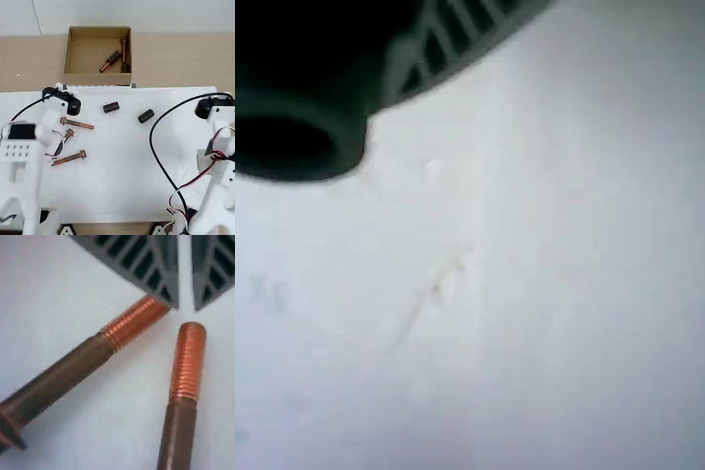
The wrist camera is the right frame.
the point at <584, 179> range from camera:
23 cm
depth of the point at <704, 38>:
21 cm
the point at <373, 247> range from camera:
23 cm
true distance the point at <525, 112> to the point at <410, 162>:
6 cm
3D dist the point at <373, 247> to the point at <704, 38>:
19 cm
